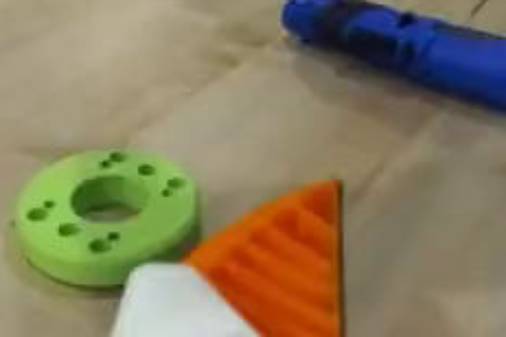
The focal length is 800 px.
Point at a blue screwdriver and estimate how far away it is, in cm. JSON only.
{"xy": [476, 64], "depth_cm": 52.0}
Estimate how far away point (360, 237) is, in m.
0.426
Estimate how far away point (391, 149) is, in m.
0.493
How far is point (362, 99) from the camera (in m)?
0.536
